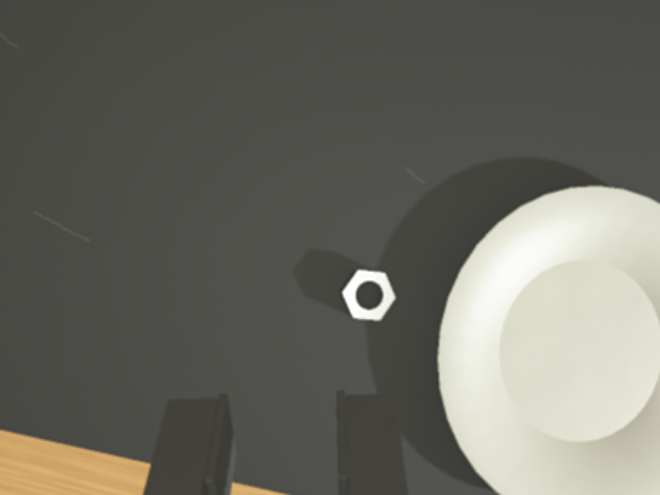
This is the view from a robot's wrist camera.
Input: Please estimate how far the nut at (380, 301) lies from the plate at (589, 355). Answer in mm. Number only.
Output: 102
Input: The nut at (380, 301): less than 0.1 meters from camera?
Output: no
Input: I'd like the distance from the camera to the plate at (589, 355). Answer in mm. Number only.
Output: 296
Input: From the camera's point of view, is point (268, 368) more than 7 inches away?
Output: yes
